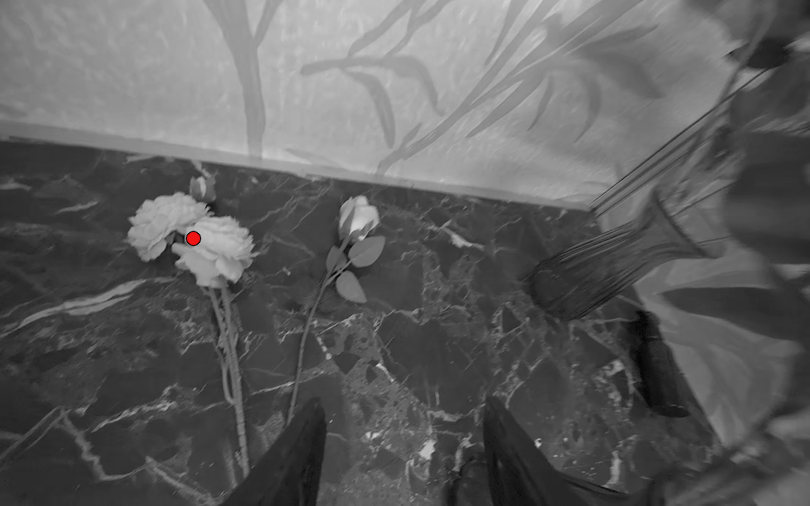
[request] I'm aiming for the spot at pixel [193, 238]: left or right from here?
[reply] left
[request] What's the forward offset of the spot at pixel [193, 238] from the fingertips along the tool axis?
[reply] 8.1 inches
